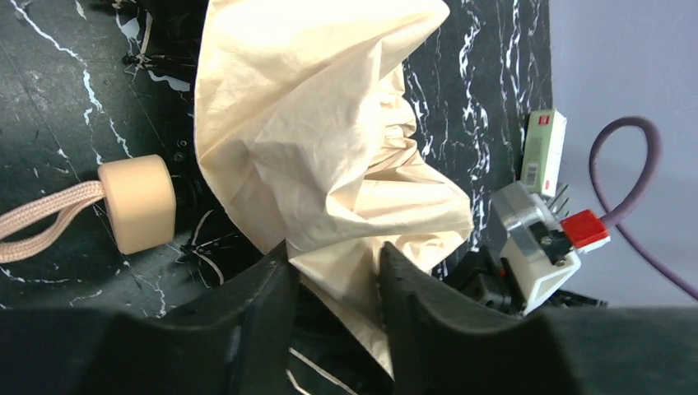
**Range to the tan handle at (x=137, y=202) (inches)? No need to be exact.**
6 inches

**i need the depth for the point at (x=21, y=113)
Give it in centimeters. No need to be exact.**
15 centimeters

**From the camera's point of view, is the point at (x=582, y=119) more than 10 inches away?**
yes

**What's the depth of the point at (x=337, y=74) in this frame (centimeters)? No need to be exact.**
12 centimeters

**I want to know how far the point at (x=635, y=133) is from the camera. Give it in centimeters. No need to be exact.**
51 centimeters

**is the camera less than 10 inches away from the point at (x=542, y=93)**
no

